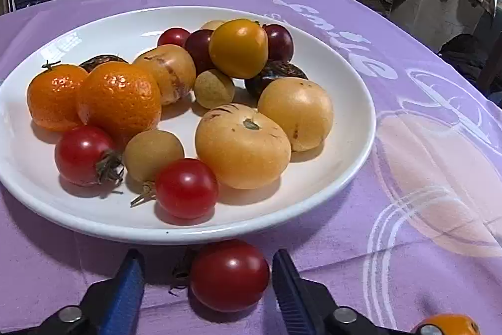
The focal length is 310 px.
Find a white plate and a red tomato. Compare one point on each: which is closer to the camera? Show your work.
White plate: pixel (351, 163), depth ~ 13.5 cm
Red tomato: pixel (228, 276), depth ~ 10.7 cm
Depths: 10.7 < 13.5
Closer to the camera: red tomato
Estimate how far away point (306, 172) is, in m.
0.160
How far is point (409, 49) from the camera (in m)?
0.352
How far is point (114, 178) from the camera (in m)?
0.144
